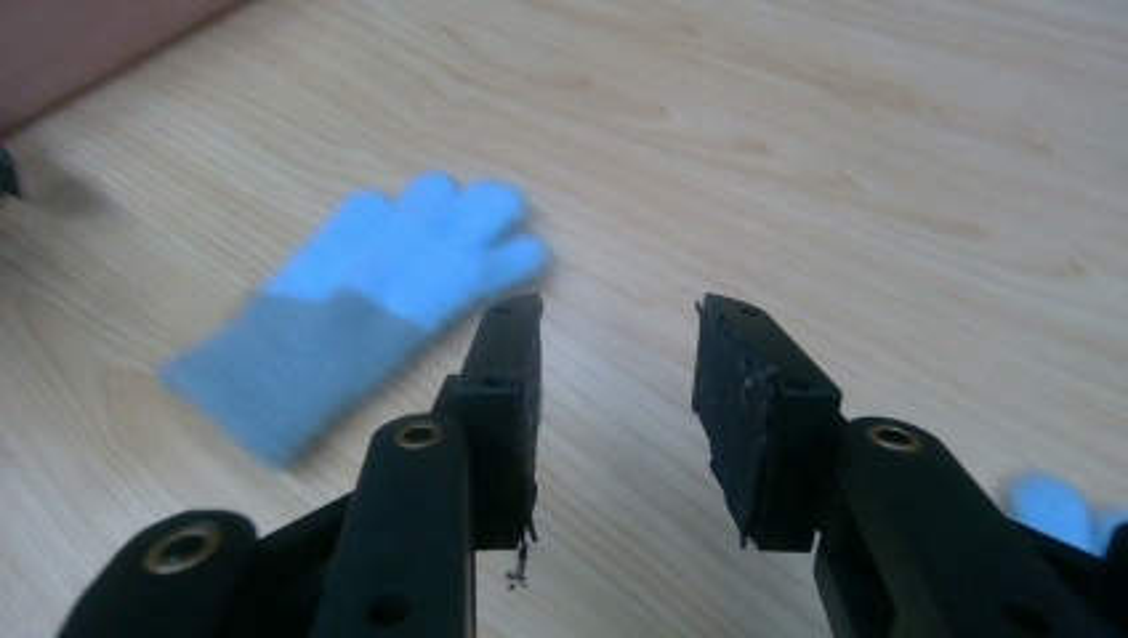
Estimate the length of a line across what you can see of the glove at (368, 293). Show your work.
Physical span ≈ 12.8 cm
Opposite edges: (208, 412), (512, 188)
Apparent span = sqrt((512 - 208)^2 + (412 - 188)^2) = 378 px
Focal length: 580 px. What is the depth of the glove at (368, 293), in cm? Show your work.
Depth = focal length * physical span / apparent span = 580 * 12.8 / 378 = 19.6 cm
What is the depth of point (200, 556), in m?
0.054
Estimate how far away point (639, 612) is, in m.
0.152
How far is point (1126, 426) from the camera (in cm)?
17.2
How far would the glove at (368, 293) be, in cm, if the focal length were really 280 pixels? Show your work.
Depth = focal length * physical span / apparent span = 280 * 12.8 / 378 = 9.5 cm
